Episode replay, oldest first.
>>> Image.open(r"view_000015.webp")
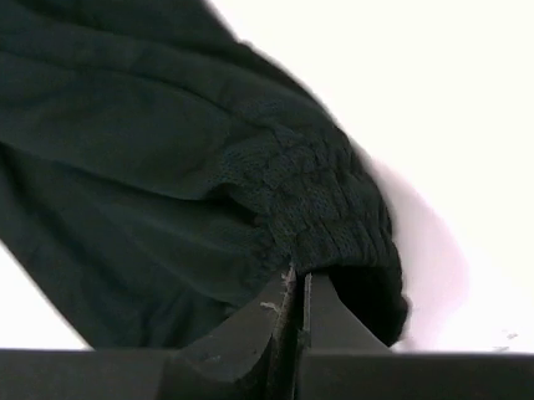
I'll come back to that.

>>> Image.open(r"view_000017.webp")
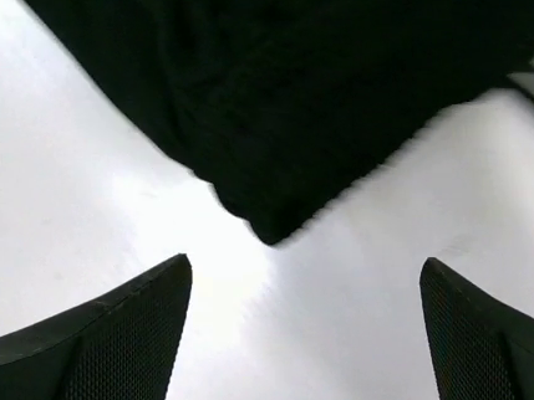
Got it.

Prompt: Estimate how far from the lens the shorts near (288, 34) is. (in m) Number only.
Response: 0.155

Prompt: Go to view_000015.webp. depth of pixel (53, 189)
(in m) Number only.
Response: 0.336

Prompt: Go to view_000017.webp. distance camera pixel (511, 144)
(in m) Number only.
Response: 0.204

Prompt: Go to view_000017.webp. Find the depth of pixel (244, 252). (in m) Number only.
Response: 0.239

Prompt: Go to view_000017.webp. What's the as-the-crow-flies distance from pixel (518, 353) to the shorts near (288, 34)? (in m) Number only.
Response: 0.117

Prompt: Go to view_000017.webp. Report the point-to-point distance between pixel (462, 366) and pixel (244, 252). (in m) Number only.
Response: 0.148

